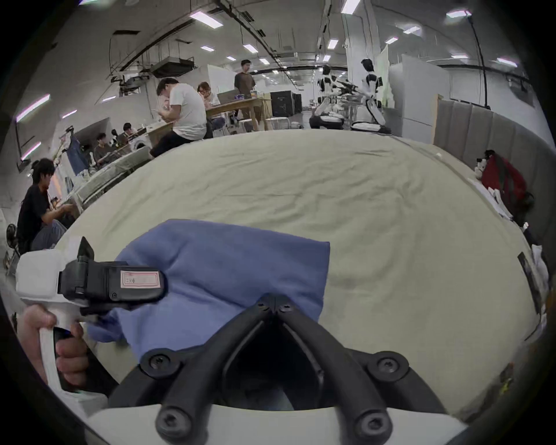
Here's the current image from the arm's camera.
Q: Estimate the true distance between the spot at (381, 264) and the spot at (264, 116). I need it in millimeters.
A: It's about 2420 mm.
Q: Which sits further from the lens, the spot at (214, 209) or the spot at (144, 180)?
A: The spot at (144, 180) is deeper.
Q: Checking: how far is the spot at (381, 264) from my camera right now? I need it in millimeters.
A: 160 mm from the camera.
Q: I'd like to know which is nearer the camera: the spot at (288, 341) or the spot at (264, 116).
A: Should be the spot at (288, 341).
